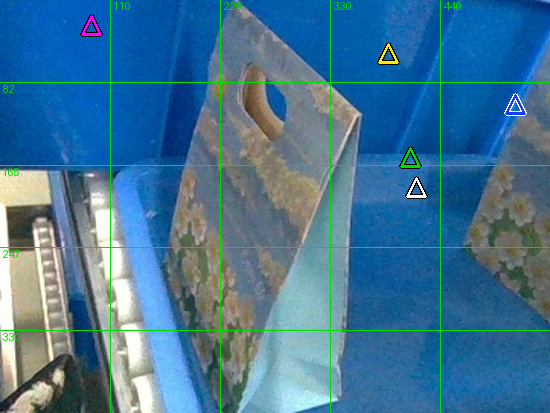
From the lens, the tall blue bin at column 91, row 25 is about 349 mm away.
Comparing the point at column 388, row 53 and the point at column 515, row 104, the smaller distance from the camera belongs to the point at column 388, row 53.
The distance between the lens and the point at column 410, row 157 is 497 mm.
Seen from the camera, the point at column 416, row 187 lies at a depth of 495 mm.
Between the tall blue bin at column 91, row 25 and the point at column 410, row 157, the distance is 266 mm.
